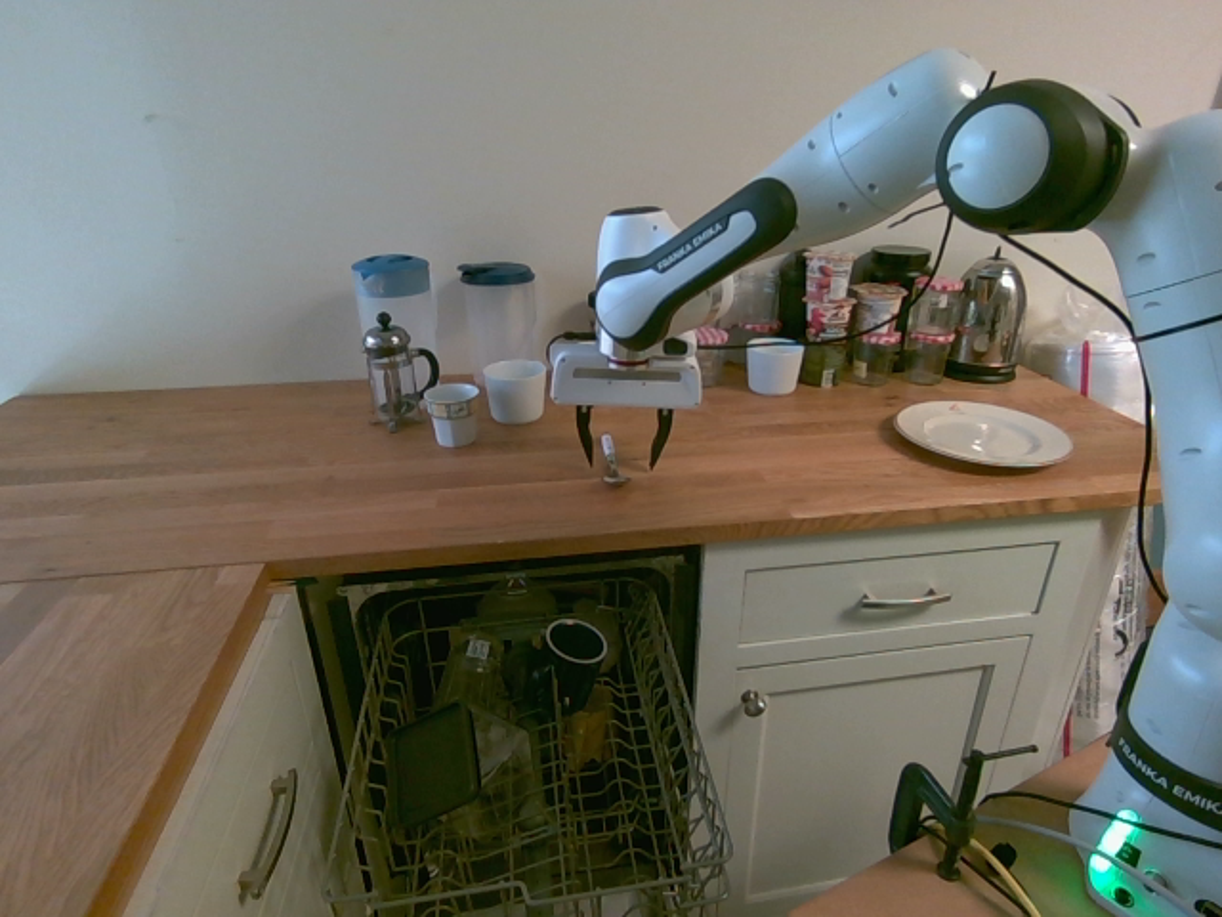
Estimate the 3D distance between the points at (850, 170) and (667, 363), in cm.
36.6
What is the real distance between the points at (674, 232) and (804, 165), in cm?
22.1
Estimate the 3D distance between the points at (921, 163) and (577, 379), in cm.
49.5
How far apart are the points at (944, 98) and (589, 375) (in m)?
0.52
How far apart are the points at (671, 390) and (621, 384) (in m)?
0.07
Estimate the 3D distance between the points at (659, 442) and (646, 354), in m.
0.14
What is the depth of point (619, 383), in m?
1.00
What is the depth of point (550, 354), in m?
1.00
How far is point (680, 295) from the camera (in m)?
0.77
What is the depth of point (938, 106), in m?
0.61
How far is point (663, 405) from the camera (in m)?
1.02
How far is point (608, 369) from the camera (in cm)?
99.7
